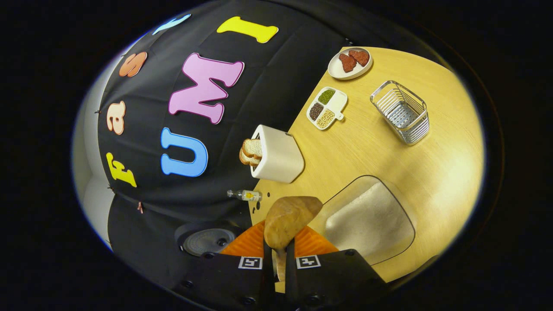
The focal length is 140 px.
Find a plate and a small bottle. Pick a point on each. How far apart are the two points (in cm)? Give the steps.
Plate: at (337, 72), depth: about 38.1 cm
Small bottle: at (243, 195), depth: about 64.4 cm
Difference in the image plane: about 68.2 cm
Depth difference = 64.4 - 38.1 = 26.3 cm
Distance = sqrt(difference in the image plane^2 + depth difference^2) = sqrt(68.2^2 + 26.3^2) = 73.1 cm
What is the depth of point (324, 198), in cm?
35.1
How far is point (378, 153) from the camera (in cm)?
24.3
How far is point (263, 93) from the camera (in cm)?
57.9
